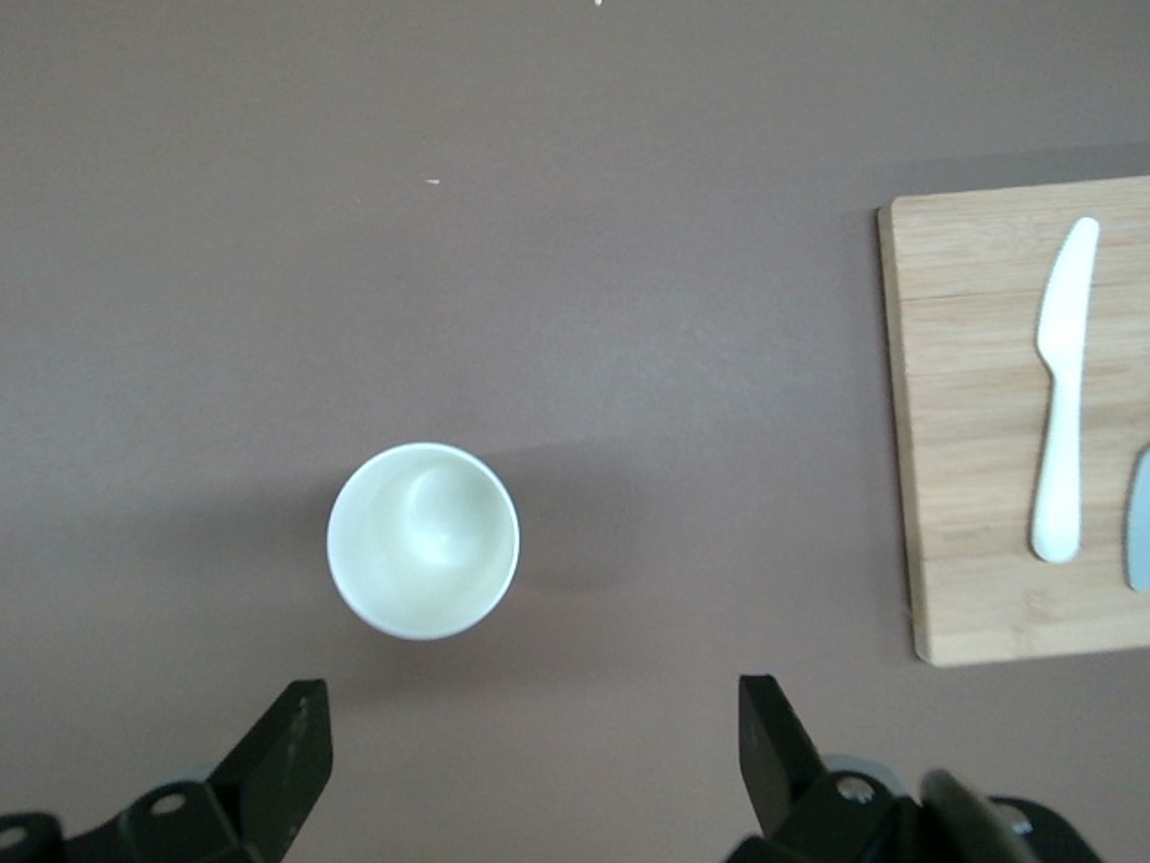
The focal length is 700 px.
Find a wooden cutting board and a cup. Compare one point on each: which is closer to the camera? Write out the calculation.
Wooden cutting board: pixel (967, 256), depth ≈ 34.8 cm
Cup: pixel (424, 522), depth ≈ 30.7 cm
Comparison: 30.7 < 34.8
Answer: cup
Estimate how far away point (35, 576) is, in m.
0.346
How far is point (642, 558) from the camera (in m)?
0.357
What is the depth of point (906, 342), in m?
0.348
